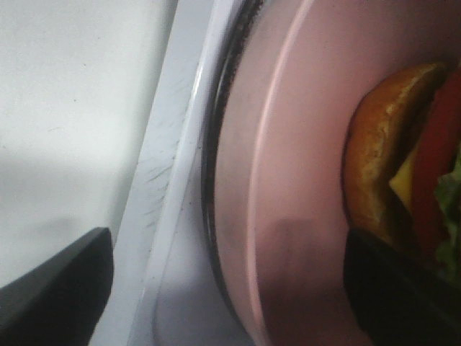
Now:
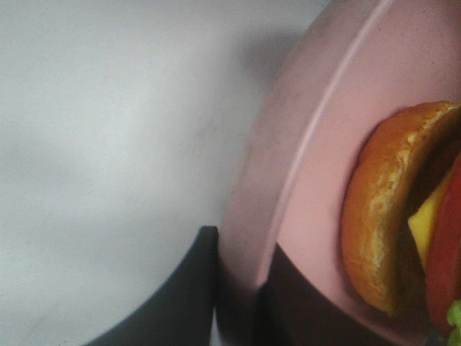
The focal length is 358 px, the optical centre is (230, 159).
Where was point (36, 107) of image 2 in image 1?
out of view
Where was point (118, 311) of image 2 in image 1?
out of view
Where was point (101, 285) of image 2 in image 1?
out of view
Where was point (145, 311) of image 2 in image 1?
on the gripper
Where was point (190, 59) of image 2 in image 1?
out of view
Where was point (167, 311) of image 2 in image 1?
on the gripper
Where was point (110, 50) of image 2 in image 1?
out of view
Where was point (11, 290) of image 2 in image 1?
out of view
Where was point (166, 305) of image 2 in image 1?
on the gripper
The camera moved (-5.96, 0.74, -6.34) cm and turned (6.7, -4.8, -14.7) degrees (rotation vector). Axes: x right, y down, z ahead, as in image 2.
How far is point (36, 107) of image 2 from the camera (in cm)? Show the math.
Match in image 1: out of view, so can't triangulate
Depth by eye ≈ 15.9 cm
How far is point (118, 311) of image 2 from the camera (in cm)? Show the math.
Match in image 1: out of view, so can't triangulate
Depth by eye ≈ 20.4 cm
